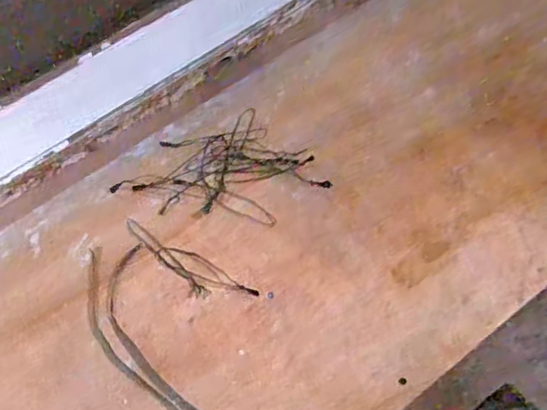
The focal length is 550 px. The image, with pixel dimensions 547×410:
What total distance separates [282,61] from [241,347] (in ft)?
1.370

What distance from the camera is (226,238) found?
25.21 inches

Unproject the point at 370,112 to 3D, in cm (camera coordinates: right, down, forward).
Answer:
(12.0, -11.5, 78.3)

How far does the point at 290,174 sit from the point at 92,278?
0.879 ft

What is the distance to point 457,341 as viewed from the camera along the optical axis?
588mm

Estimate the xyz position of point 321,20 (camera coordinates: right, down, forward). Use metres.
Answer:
(0.057, -0.244, 0.815)

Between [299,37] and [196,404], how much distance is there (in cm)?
51.9

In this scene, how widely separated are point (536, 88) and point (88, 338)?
660 mm

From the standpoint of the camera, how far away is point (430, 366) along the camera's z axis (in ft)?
1.880

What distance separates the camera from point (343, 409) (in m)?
0.549

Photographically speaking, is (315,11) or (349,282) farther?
(315,11)

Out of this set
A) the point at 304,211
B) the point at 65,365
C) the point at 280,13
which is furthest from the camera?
the point at 280,13

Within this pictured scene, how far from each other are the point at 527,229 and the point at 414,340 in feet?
0.660

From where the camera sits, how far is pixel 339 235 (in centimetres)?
66.1

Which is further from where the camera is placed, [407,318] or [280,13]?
[280,13]

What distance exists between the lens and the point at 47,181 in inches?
25.67

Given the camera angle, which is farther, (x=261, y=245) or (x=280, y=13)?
(x=280, y=13)

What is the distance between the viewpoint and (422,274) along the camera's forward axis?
64.1 centimetres

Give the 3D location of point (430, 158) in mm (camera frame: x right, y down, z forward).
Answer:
(186, -51, 745)

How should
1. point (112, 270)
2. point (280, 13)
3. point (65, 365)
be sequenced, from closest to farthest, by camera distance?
point (65, 365)
point (112, 270)
point (280, 13)

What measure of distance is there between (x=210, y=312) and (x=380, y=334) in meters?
0.178

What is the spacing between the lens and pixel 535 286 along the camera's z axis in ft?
2.145

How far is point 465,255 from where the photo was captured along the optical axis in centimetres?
66.1
